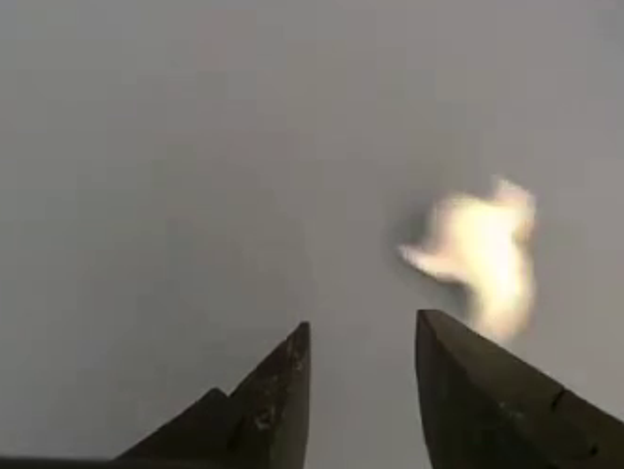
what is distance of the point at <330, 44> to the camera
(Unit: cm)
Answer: 12.9cm
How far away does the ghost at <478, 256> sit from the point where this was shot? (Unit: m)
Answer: 0.127m
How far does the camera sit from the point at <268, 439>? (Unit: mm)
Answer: 61mm
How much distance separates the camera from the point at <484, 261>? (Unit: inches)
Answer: 5.0in
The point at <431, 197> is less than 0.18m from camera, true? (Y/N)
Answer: Y
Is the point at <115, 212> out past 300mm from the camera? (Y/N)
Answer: N
